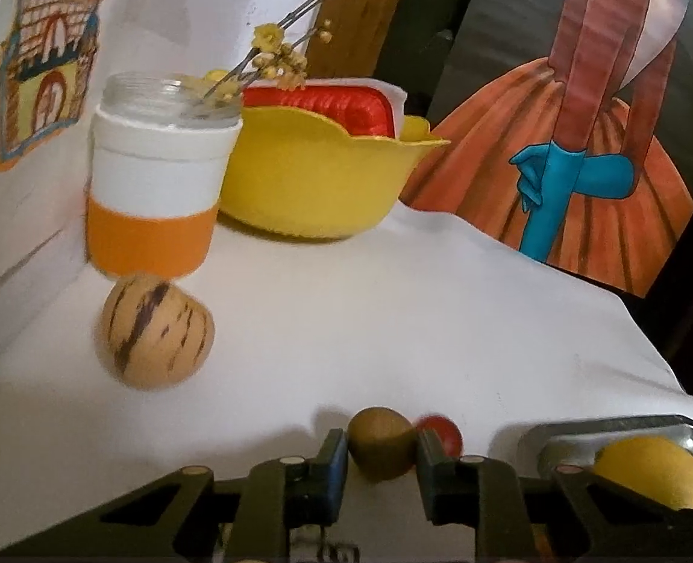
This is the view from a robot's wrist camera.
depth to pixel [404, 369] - 0.239 metres
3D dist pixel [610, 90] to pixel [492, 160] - 0.257 metres
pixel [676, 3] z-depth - 0.522 metres
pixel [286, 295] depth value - 0.270 metres
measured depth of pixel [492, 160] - 0.697 metres
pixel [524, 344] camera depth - 0.300 metres
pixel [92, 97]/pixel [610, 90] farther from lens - pixel [610, 90]
